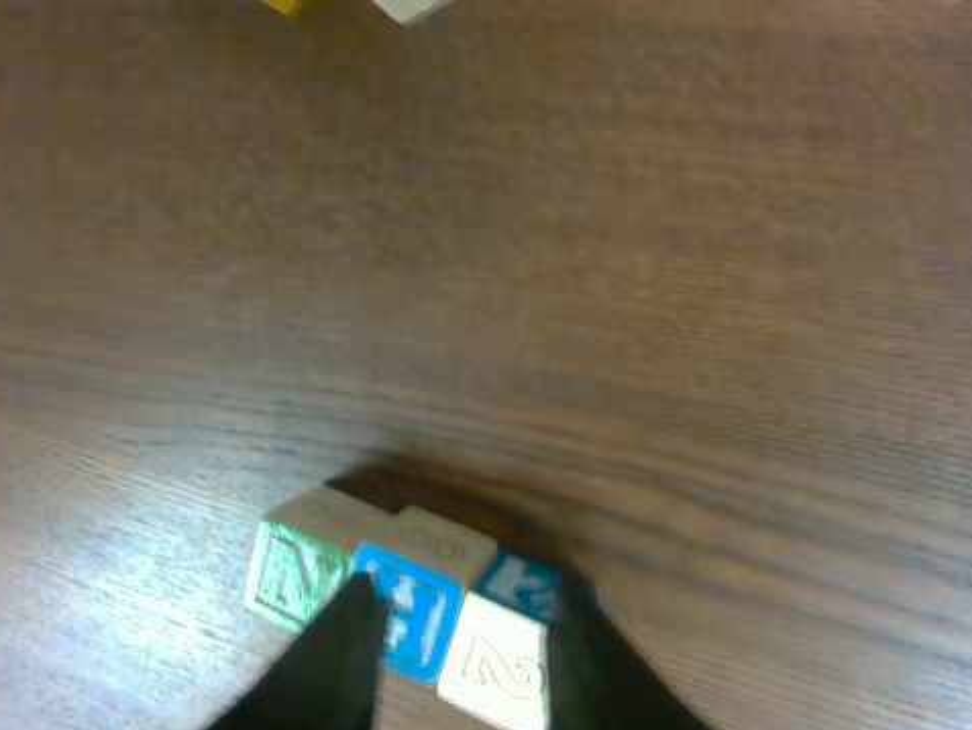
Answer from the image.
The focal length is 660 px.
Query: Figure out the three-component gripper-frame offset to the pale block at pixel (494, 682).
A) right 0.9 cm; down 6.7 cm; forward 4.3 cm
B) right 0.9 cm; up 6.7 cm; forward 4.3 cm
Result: A
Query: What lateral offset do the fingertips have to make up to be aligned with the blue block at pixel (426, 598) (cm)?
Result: left 0.8 cm
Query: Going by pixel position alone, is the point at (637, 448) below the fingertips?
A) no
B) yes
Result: A
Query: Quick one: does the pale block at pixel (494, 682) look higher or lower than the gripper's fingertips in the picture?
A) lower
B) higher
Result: A
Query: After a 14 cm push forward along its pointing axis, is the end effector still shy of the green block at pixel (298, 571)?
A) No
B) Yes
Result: A
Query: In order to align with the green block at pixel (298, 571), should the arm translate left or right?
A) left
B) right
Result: A
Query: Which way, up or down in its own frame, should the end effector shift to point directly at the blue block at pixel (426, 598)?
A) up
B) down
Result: B
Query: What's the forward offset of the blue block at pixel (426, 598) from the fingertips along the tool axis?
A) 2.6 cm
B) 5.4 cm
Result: B
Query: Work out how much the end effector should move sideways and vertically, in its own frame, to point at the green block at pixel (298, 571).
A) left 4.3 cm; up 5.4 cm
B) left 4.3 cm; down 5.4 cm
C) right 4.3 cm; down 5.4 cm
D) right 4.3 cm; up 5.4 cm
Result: B
